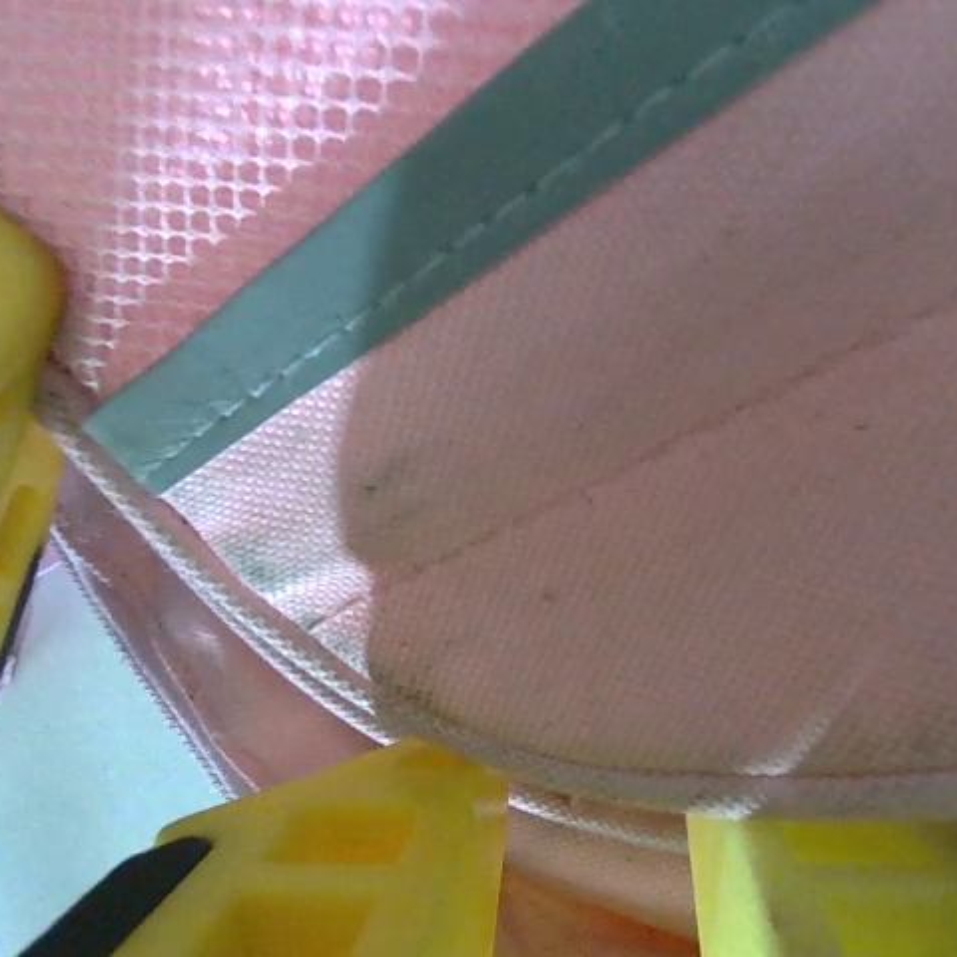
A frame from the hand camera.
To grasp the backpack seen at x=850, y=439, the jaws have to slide right.
